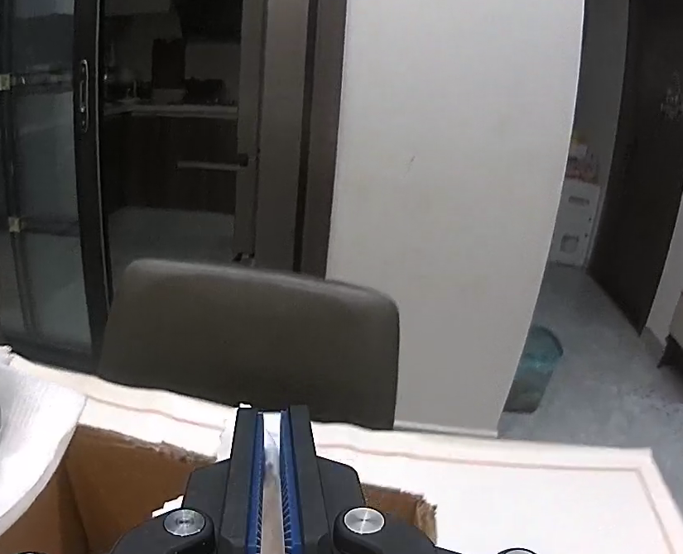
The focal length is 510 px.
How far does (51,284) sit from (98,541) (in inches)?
61.51

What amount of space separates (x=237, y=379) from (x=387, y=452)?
206mm

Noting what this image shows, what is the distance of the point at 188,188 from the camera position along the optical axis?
3249mm

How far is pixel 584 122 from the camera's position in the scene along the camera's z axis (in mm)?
3373

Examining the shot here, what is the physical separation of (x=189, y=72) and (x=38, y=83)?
2121 millimetres

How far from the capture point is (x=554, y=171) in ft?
3.92

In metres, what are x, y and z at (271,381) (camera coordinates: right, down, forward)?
(-0.081, 0.124, 0.591)

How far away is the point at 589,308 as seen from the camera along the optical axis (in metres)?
2.71

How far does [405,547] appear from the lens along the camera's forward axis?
7.1 centimetres

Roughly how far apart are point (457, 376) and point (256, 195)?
813 millimetres

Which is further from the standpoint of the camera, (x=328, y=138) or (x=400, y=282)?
(x=400, y=282)

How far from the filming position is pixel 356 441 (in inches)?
19.91

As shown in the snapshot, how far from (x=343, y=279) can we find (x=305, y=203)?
225 millimetres

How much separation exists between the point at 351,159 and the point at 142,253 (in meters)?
1.85

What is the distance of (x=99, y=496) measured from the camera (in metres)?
0.28

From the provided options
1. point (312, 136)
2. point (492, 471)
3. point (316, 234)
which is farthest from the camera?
point (316, 234)

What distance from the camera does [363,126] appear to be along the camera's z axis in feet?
3.94

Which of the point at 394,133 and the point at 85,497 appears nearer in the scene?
the point at 85,497

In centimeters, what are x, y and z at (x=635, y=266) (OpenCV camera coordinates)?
(172.1, -6.7, 262.1)

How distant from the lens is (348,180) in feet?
4.12

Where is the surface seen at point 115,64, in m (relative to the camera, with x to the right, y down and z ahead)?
(-1.590, -1.569, 3.208)

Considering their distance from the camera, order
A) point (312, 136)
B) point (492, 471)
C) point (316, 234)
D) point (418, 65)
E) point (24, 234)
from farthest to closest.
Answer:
point (24, 234)
point (316, 234)
point (312, 136)
point (418, 65)
point (492, 471)
